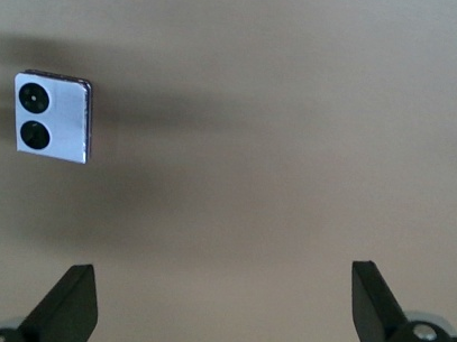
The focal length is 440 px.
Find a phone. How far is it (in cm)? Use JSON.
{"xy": [55, 118], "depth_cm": 42.4}
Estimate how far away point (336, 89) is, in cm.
39.6
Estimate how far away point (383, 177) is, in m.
0.417
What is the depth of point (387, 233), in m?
0.436
